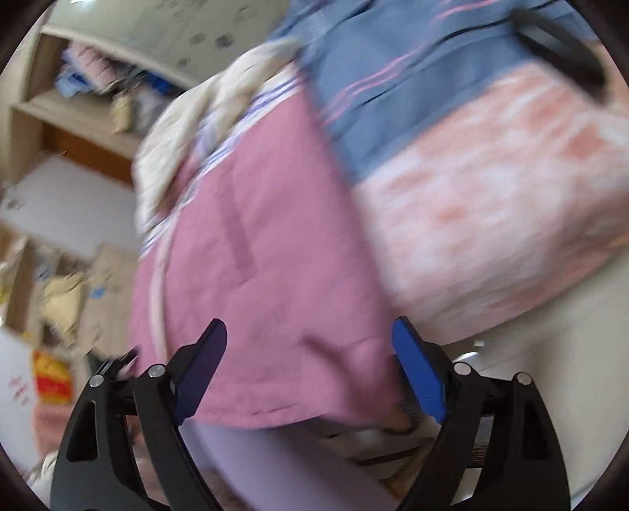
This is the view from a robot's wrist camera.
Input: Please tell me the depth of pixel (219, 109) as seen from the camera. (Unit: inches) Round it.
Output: The depth is 11 in.
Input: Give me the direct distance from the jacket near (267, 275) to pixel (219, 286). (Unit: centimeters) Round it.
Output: Close to 6 cm.
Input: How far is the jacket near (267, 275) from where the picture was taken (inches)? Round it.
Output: It's 7 in away.
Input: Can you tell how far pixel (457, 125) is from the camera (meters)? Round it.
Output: Depth: 0.11 m.
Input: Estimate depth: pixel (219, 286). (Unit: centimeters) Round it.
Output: Estimated at 21 cm.
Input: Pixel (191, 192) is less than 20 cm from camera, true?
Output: No
